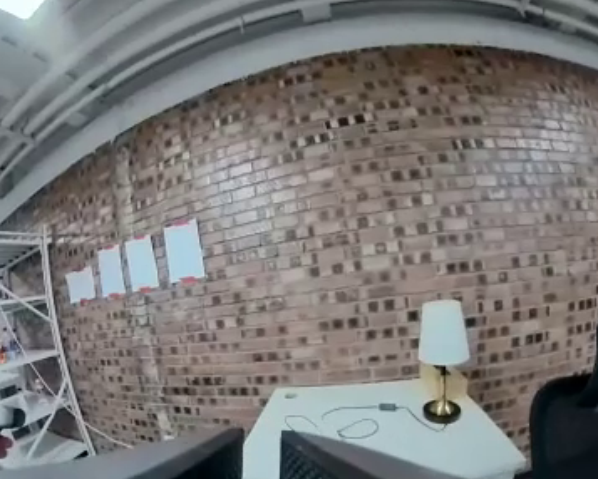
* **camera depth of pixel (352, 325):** 1047 mm
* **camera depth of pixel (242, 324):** 1118 mm
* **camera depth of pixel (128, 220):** 1300 mm
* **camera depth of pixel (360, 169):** 1142 mm
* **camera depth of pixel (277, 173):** 1195 mm
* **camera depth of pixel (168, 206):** 1264 mm
